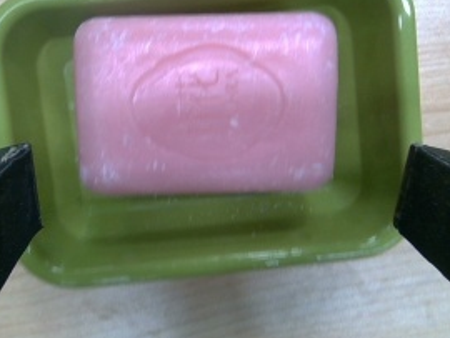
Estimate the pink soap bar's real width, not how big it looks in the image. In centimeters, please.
5.1
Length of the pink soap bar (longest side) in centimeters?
7.5
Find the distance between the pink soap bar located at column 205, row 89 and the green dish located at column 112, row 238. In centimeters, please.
6.7
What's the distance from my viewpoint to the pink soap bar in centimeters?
10.2
